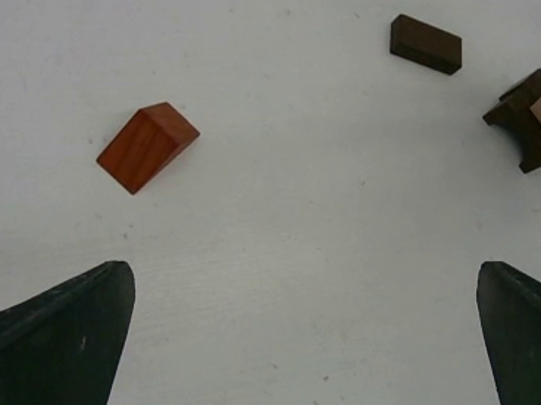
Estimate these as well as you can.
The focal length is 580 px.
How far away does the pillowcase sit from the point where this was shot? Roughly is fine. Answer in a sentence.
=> I can't tell, because I don't see any pillowcase.
